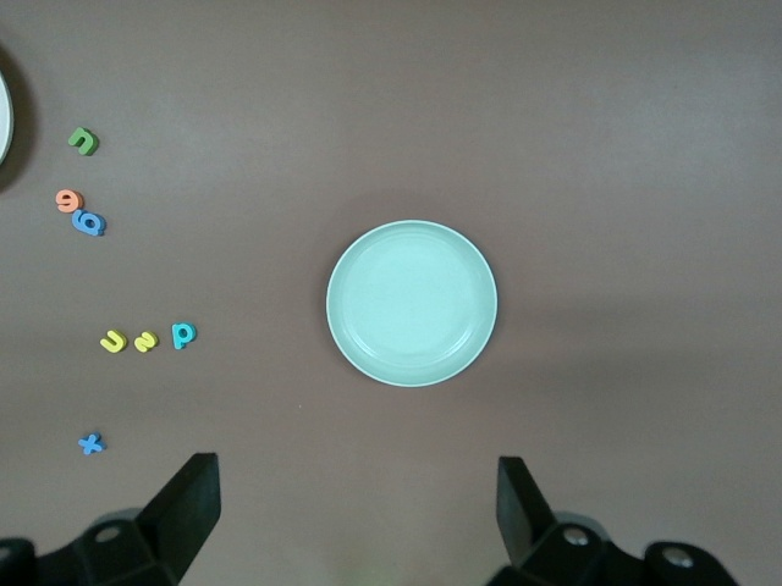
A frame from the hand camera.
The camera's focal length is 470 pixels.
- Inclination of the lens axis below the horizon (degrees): 80
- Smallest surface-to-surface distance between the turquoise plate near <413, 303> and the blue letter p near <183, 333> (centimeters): 16.4
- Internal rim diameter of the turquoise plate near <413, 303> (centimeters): 18.8
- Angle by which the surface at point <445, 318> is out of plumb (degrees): 89
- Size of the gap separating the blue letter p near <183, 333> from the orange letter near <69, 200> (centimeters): 17.0
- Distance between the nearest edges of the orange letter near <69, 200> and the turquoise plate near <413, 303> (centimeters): 30.0
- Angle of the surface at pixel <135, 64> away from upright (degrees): 90
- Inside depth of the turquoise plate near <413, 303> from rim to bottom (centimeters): 1.7
